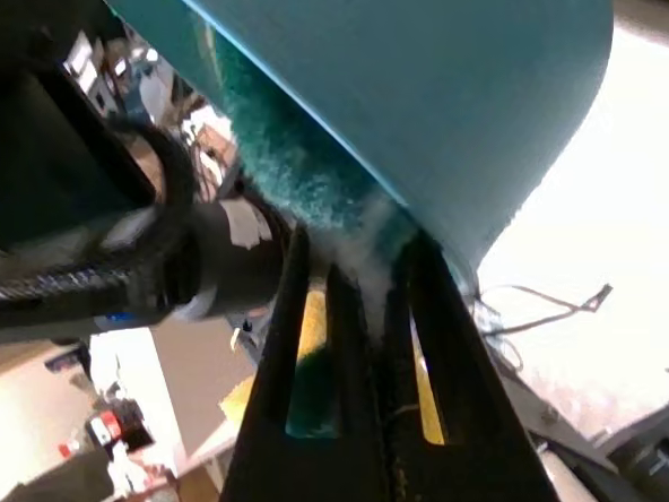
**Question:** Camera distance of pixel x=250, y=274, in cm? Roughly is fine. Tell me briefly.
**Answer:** Relative to the camera, pixel x=250, y=274 sits at a depth of 48 cm.

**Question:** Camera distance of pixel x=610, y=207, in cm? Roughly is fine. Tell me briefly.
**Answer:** Relative to the camera, pixel x=610, y=207 sits at a depth of 26 cm.

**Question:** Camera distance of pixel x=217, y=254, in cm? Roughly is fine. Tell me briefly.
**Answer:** Relative to the camera, pixel x=217, y=254 sits at a depth of 46 cm.

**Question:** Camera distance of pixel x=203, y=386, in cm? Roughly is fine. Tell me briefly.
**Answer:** Relative to the camera, pixel x=203, y=386 sits at a depth of 181 cm.

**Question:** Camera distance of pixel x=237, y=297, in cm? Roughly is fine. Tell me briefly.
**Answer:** Relative to the camera, pixel x=237, y=297 sits at a depth of 48 cm.

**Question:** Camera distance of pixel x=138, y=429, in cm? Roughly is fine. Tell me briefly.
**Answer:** Relative to the camera, pixel x=138, y=429 sits at a depth of 200 cm.

